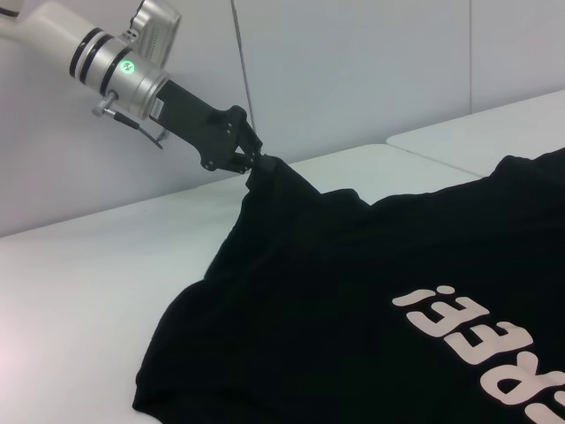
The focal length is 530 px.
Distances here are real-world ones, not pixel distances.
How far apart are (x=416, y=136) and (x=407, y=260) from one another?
0.423m

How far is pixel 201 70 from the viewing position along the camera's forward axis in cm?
76.2

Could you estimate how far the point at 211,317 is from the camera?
0.432 metres

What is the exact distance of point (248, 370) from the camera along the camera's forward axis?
0.369 m

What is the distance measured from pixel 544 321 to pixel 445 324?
0.220 feet

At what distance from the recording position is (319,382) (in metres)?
0.350

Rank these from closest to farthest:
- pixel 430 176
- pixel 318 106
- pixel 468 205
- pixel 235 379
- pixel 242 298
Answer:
1. pixel 235 379
2. pixel 242 298
3. pixel 468 205
4. pixel 430 176
5. pixel 318 106

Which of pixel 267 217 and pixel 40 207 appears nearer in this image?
pixel 267 217

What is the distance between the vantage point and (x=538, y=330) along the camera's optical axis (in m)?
0.371

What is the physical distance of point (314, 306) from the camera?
0.432 metres

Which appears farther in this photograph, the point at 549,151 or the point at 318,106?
the point at 318,106

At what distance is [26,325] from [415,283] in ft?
1.131

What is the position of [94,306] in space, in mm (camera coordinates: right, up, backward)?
(-179, -86, -500)

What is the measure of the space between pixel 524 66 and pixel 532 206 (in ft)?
1.634

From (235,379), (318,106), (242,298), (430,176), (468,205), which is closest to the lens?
(235,379)

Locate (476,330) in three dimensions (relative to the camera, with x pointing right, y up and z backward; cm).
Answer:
(13.3, -8.3, -38.0)

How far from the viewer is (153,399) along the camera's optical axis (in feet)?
1.179

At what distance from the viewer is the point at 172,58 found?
74.4 cm

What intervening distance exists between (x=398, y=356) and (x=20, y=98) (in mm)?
568

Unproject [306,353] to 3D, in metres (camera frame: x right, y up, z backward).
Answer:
(0.013, -0.099, -0.379)

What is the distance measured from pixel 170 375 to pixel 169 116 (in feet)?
0.935

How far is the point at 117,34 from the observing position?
71.0 cm
